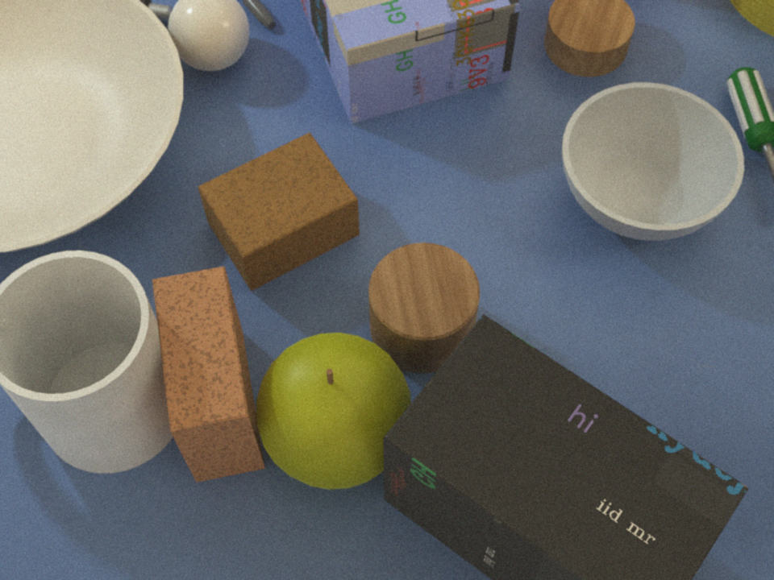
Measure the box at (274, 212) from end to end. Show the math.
True size ≈ 6.6 cm
Edge pixels: (219, 241), (342, 177)
Size in the image = sqrt((342 - 219)^2 + (241 - 177)^2) = 139 px
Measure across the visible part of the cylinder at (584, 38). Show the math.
True size ≈ 4.6 cm
Edge pixels: (544, 38), (630, 38)
Size in the image = 630 - 544 = 86 px
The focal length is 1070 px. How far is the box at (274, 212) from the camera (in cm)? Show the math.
Depth = focal length * true size / size in the image = 1070 * 6.6 / 139 = 50.8 cm
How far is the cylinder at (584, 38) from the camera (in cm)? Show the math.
Depth = focal length * true size / size in the image = 1070 * 4.6 / 86 = 57.2 cm
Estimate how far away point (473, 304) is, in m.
0.471
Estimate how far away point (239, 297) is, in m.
0.516
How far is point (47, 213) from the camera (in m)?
0.532
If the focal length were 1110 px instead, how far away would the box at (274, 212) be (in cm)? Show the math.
Depth = focal length * true size / size in the image = 1110 * 6.6 / 139 = 52.7 cm
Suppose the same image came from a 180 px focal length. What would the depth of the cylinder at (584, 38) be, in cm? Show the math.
Depth = focal length * true size / size in the image = 180 * 4.6 / 86 = 9.6 cm
